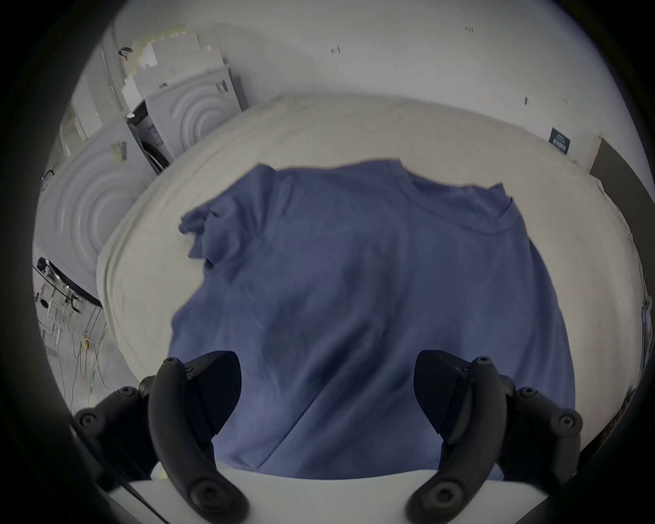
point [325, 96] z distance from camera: 67.1 centimeters
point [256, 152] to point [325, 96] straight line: 64.0 centimeters
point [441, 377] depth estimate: 6.5 centimeters
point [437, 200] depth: 19.6 centimeters
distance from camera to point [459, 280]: 14.8 centimeters
